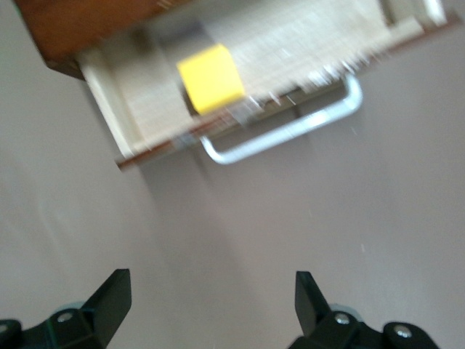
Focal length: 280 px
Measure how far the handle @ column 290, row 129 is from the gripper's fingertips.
Around 0.179 metres, I'd say.

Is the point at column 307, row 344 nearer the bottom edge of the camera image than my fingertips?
Yes.

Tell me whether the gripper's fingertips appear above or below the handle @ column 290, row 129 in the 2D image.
In the 2D image, the gripper's fingertips are below the handle @ column 290, row 129.

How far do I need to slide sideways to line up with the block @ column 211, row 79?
0.010 metres to the left.

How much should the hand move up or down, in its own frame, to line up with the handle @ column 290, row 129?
Shift 0.092 metres up.

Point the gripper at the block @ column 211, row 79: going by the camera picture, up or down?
Up, as the camera sees it.

